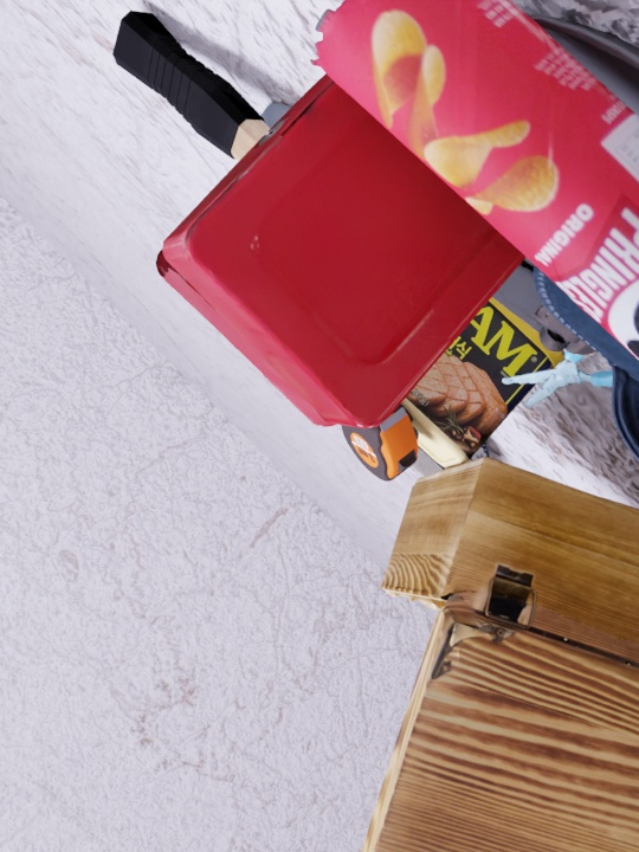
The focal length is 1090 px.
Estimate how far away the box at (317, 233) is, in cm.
51.0
